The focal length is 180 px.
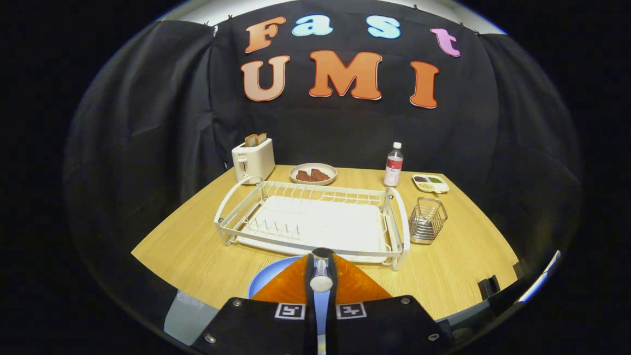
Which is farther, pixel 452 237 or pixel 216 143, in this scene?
pixel 216 143

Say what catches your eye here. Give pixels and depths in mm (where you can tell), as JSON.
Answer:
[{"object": "white toaster", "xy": [253, 161], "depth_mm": 615}, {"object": "bottle", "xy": [394, 165], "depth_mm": 592}, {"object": "slim silver spoon", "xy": [321, 280], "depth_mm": 96}, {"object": "wire cutlery basket", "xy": [427, 220]}, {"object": "small black clamp", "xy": [490, 288]}, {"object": "table", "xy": [183, 247], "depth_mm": 315}]

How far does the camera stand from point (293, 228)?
17.06 inches

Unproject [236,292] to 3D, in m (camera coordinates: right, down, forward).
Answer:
(-0.141, 0.228, 0.226)

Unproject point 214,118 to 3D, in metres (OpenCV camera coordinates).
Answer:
(-0.586, -0.398, 0.874)

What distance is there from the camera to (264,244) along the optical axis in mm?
346

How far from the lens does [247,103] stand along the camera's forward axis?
869mm

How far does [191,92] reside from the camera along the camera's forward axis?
2.269 ft

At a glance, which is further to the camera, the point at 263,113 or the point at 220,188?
the point at 263,113

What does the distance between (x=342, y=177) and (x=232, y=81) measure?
0.87m

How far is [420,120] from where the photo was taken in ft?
2.41

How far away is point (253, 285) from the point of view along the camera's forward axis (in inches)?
9.05

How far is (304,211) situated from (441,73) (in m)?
0.99

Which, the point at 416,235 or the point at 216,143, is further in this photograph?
the point at 216,143

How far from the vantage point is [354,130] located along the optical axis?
2.733 ft

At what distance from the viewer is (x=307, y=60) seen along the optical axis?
0.70m

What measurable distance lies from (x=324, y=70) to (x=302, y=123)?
1.093 feet

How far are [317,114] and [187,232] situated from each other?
2.574 feet
